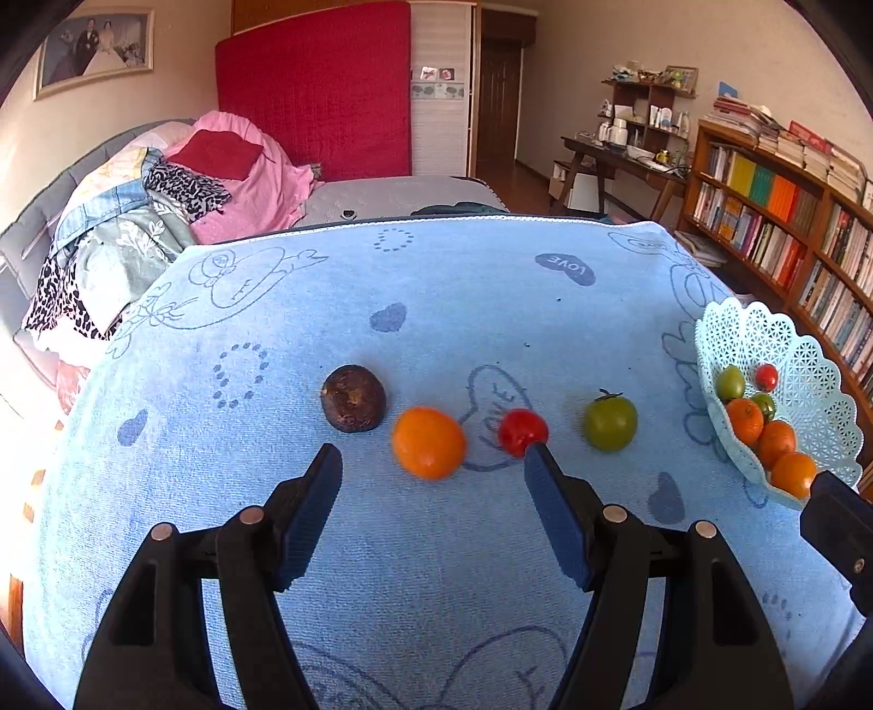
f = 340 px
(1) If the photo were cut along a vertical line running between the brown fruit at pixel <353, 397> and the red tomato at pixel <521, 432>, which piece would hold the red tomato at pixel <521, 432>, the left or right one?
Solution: Right.
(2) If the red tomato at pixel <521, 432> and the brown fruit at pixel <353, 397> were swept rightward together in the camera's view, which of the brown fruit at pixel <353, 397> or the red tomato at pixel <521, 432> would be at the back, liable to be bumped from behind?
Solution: The brown fruit.
